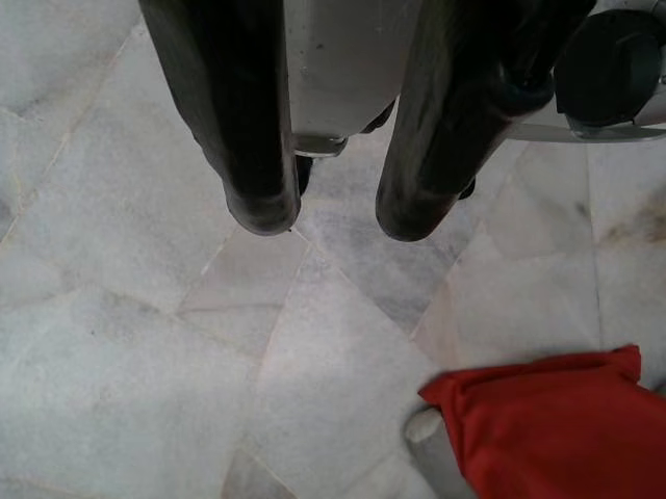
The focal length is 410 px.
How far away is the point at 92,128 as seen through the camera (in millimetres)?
543

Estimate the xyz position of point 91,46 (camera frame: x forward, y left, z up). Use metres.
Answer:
(0.541, 0.328, 0.268)

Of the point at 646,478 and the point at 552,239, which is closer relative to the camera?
the point at 646,478

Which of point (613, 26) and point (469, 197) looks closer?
point (613, 26)

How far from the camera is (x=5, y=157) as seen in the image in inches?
21.07

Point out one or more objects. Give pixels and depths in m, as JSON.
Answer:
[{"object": "pillow", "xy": [540, 416], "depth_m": 0.543}]

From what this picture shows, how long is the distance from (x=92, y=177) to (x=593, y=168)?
2.559 ft

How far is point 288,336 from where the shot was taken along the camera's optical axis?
608 millimetres

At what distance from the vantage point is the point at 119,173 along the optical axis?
0.555m

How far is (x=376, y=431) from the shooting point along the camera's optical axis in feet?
2.088

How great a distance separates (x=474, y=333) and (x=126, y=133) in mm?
590

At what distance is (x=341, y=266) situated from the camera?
2.025 ft

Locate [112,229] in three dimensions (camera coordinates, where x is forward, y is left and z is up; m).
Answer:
(0.561, 0.308, 0.025)

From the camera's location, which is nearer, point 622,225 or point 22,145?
point 22,145

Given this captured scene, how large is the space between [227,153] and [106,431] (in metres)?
0.648

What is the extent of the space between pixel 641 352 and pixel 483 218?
391 mm

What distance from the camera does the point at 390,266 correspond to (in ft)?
2.073

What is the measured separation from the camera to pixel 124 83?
0.550m
